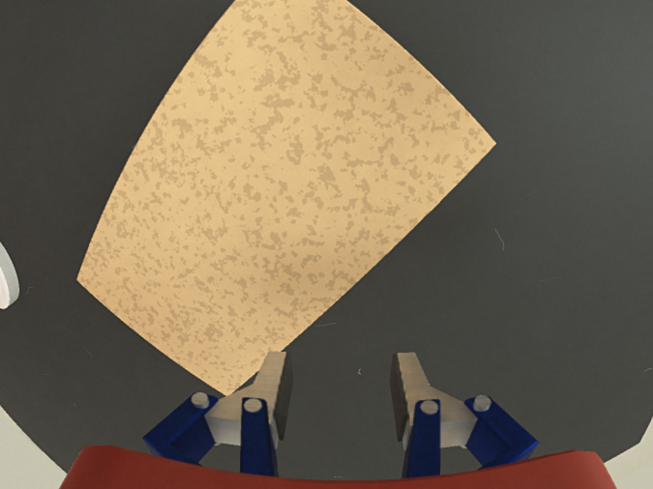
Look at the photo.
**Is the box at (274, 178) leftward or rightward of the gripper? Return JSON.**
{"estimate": "left"}

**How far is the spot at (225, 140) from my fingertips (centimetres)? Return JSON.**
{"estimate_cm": 10.0}

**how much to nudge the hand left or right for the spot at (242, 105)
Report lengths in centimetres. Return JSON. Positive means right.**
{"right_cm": -4.1}

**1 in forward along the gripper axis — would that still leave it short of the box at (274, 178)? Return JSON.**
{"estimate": true}

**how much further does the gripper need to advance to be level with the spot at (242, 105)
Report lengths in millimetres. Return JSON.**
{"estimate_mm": 55}

